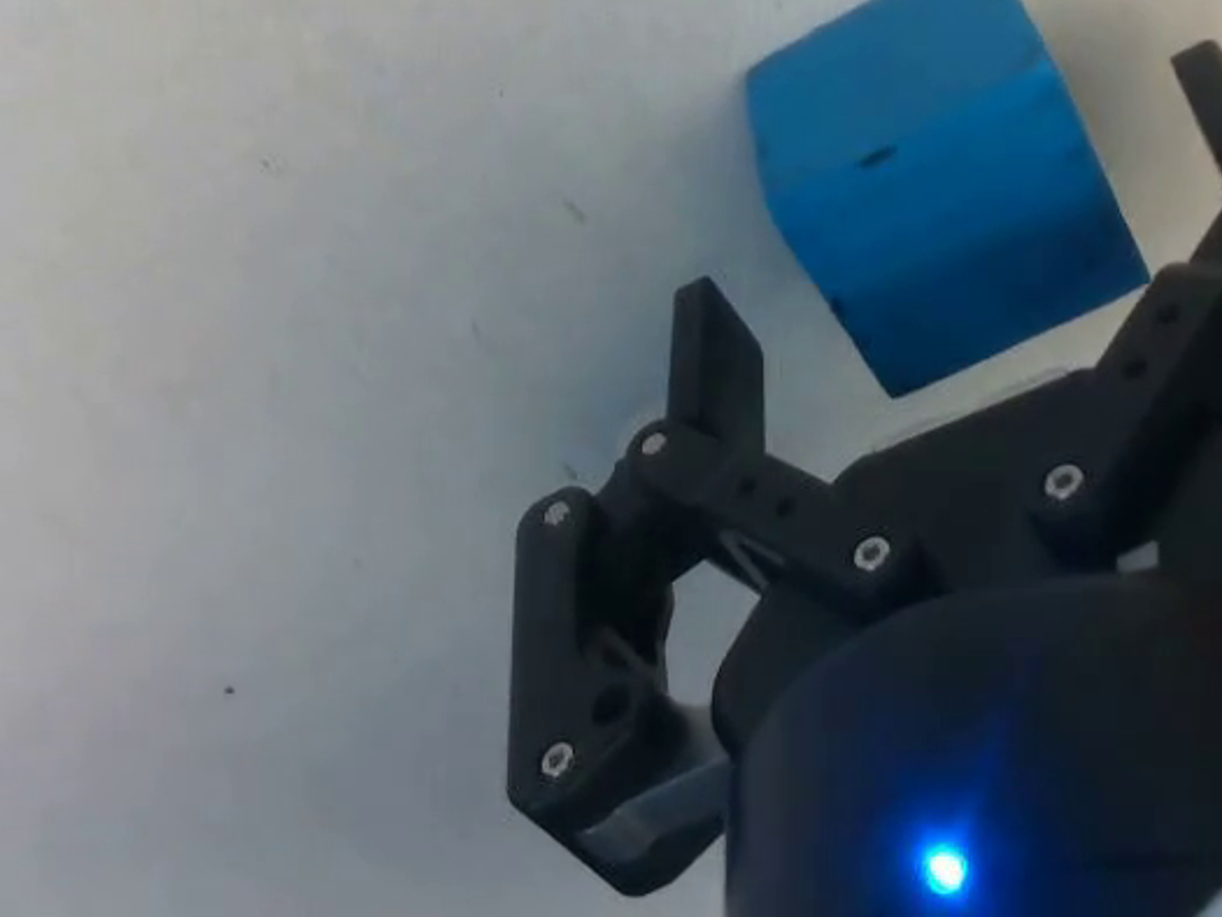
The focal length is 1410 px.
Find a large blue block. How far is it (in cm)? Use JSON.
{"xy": [941, 173], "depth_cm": 22.1}
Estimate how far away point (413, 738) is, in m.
0.383
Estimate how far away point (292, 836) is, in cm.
40.7
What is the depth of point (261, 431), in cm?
31.2
